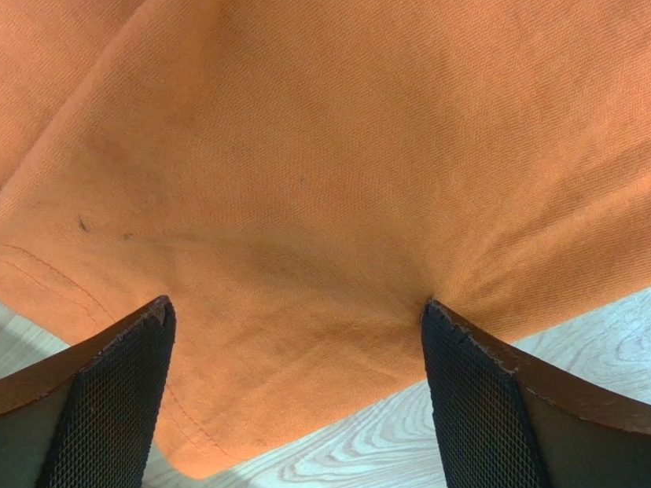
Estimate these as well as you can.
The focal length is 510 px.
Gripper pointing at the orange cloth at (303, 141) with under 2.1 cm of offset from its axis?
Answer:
no
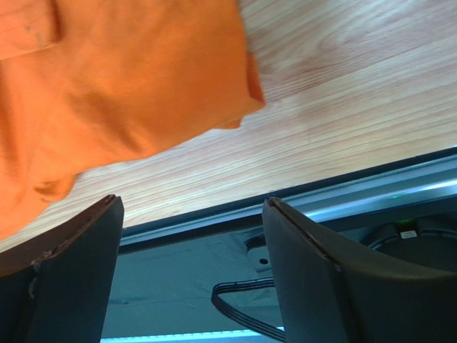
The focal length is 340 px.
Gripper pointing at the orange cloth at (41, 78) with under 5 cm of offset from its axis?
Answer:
no
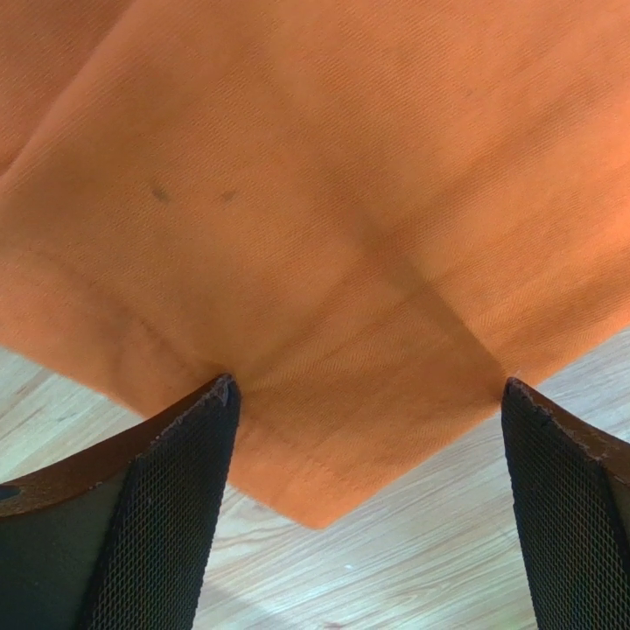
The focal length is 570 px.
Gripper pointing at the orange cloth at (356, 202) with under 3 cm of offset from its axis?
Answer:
no
